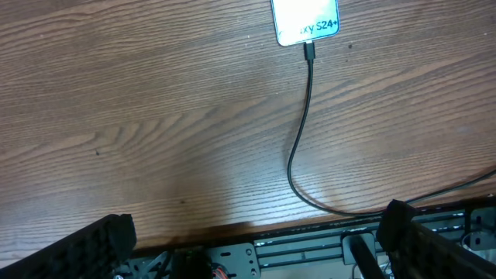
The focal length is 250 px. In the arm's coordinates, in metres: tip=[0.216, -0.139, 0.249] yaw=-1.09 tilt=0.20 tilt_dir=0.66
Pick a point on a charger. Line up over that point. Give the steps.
Charger: at (310, 51)
Going straight down, the gripper lands at: (254, 115)
Gap right in the picture ≈ 0.068 m
Gap up in the picture ≈ 0.084 m
Picture right, in the arm's axes = (cos(yaw), sin(yaw)) = (cos(-1.09), sin(-1.09)) = (0.462, -0.887)
Picture up, in the arm's axes = (-sin(yaw), cos(yaw)) = (0.887, 0.462)
Move = gap right × picture right + gap up × picture up = 0.068 × (0.462, -0.887) + 0.084 × (0.887, 0.462) = (0.106, -0.022) m
Goal = tip + move = (0.216, -0.139) + (0.106, -0.022) = (0.322, -0.161) m
Distance to move = √(0.106² + (-0.022)²) = 0.108 m
Lined up to begin with (within 0.02 m)? 0.108 ≥ 0.02, so no
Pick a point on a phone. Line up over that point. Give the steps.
Phone: at (305, 18)
Going straight down, the gripper lands at: (254, 115)
Gap right in the picture ≈ 0.060 m
Gap up in the picture ≈ 0.121 m
Picture right, in the arm's axes = (cos(yaw), sin(yaw)) = (cos(-1.09), sin(-1.09)) = (0.462, -0.887)
Picture up, in the arm's axes = (-sin(yaw), cos(yaw)) = (0.887, 0.462)
Move = gap right × picture right + gap up × picture up = 0.060 × (0.462, -0.887) + 0.121 × (0.887, 0.462) = (0.135, 0.003) m
Goal = tip + move = (0.216, -0.139) + (0.135, 0.003) = (0.351, -0.136) m
Distance to move = √(0.135² + 0.003²) = 0.135 m
Lined up to begin with (within 0.02 m)? 0.135 ≥ 0.02, so no
